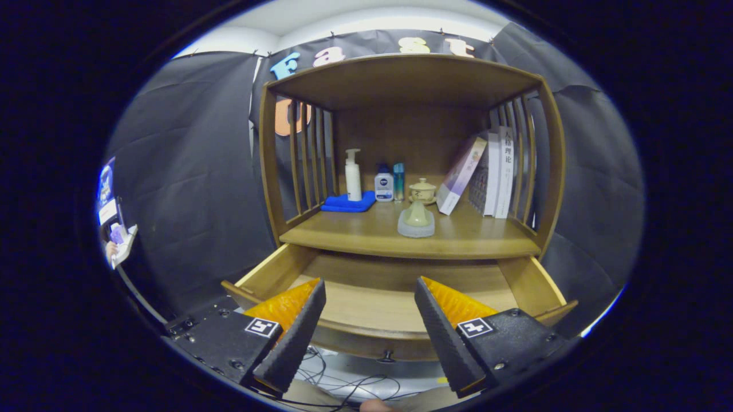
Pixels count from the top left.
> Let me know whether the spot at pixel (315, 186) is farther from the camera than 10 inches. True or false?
True
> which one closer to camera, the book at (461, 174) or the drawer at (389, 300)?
The drawer
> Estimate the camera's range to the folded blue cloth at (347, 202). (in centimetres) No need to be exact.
52 centimetres
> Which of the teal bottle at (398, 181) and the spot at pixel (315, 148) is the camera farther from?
The teal bottle at (398, 181)
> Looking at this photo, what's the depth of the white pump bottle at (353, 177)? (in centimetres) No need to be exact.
56 centimetres
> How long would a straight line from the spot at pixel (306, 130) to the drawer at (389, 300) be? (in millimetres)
494 millimetres
